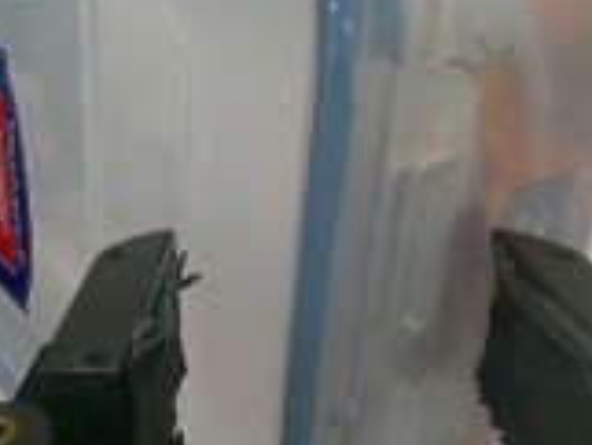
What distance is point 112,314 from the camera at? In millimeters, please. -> Roughly 79 mm from the viewpoint.
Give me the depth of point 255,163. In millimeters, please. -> Estimated at 94 mm.
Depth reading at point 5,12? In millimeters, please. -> It's roughly 171 mm from the lens.
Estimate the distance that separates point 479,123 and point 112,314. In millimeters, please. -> 46 mm or so.
